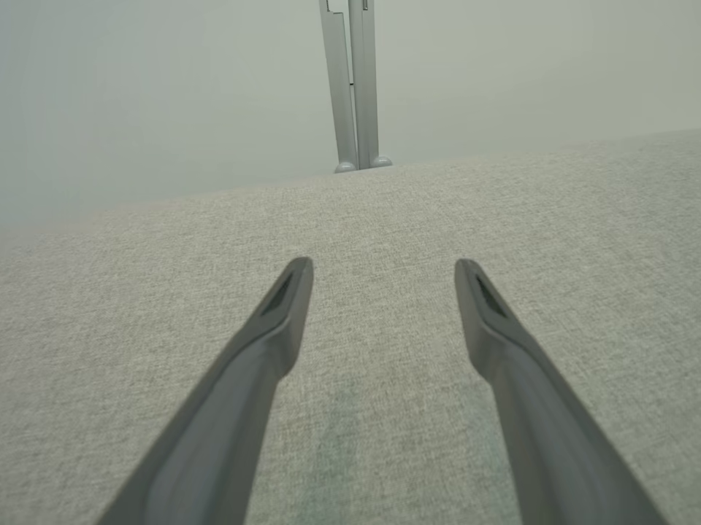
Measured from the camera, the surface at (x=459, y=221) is 219 millimetres away.
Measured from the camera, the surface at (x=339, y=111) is 579 millimetres away.
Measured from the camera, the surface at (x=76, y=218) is 292 millimetres away.
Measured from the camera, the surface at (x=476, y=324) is 84 millimetres away.
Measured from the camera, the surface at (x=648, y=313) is 147 millimetres away.
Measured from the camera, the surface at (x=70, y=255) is 236 millimetres away.
